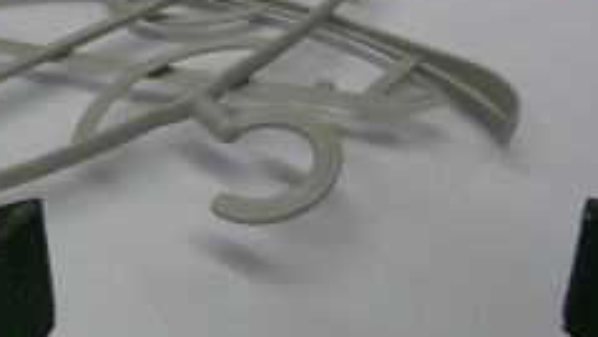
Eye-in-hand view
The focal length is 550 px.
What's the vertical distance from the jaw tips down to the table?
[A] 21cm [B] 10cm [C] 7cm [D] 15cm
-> B
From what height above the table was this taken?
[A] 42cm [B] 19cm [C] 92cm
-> B
